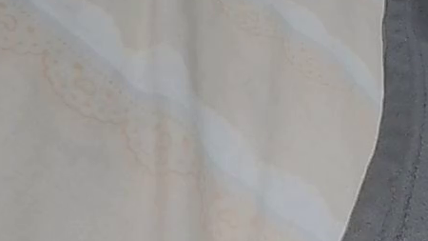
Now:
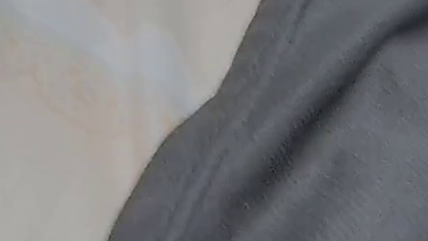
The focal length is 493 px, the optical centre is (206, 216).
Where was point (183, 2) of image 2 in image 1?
out of view
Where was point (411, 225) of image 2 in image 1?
out of view
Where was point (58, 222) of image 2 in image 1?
out of view
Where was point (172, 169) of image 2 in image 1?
out of view
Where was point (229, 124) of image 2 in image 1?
out of view
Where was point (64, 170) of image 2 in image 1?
out of view
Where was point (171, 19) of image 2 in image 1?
out of view
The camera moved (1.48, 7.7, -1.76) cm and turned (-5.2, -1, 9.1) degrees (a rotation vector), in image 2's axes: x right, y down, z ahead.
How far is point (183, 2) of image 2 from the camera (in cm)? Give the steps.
Match in image 1: out of view, so can't triangulate
Estimated depth ≈ 13.3 cm
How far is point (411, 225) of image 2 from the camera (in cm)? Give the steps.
Match in image 1: out of view, so can't triangulate
Estimated depth ≈ 11.5 cm
